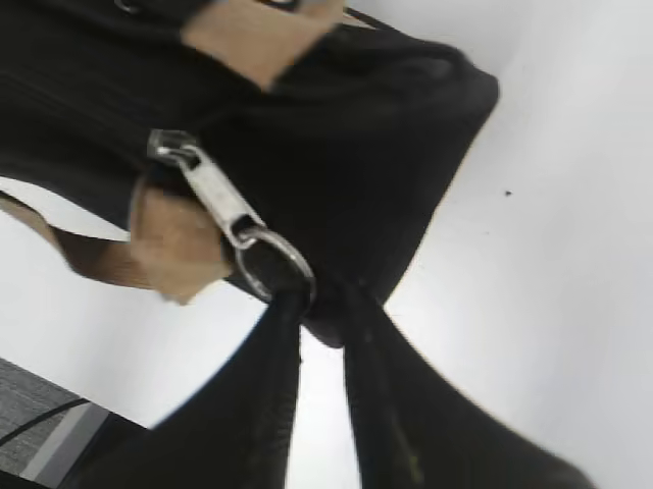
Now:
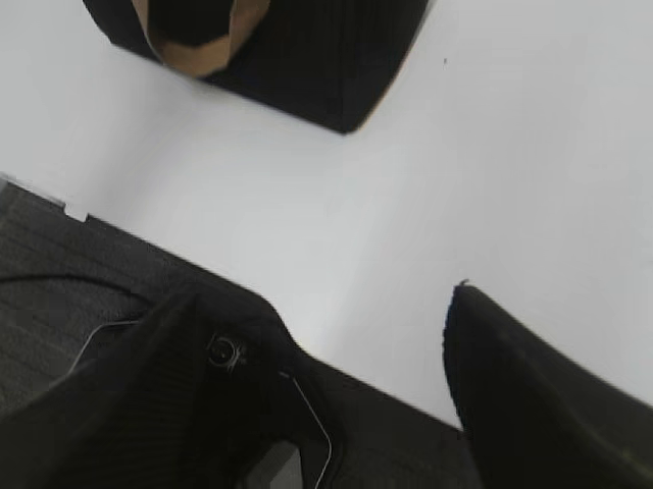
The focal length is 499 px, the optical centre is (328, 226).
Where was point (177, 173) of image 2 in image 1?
[169, 375]
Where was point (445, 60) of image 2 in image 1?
[512, 227]
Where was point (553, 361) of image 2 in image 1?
on the gripper
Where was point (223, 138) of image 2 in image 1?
[217, 331]
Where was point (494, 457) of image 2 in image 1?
on the gripper
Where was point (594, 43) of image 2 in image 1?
out of view
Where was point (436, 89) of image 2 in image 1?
[498, 273]
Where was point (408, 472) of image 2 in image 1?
hidden
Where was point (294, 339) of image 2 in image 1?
out of view
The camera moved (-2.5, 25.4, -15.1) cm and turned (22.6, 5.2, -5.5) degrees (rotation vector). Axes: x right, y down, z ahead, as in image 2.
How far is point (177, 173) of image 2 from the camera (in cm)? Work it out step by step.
Match in image 1: (169, 375)
Lens distortion: small
Without the rotation = (169, 375) rotated by (-22.6, -5.2, 5.5) degrees = (44, 621)
Shift in y = 621 - 173 = 448 px
Pixels from centre = 621 - 226 = 395 px
Depth = (focal length * move down - pixels from centre * move ahead) / shift = (499 * 25.4 - 395 * (-15.1)) / 448 = (12674.6 - (-5964.5)) / 448 = 18639.1 / 448 = 41.6 cm
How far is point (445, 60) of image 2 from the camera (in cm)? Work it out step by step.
Match in image 1: (512, 227)
Lens distortion: small
Without the rotation = (512, 227) rotated by (-22.6, -5.2, 5.5) degrees = (465, 449)
Shift in y = 449 - 60 = 389 px
Pixels from centre = 449 - 226 = 223 px
Depth = (focal length * move down - pixels from centre * move ahead) / shift = (499 * 25.4 - 223 * (-15.1)) / 389 = (12674.6 - (-3367.3)) / 389 = 16041.9 / 389 = 41.2 cm
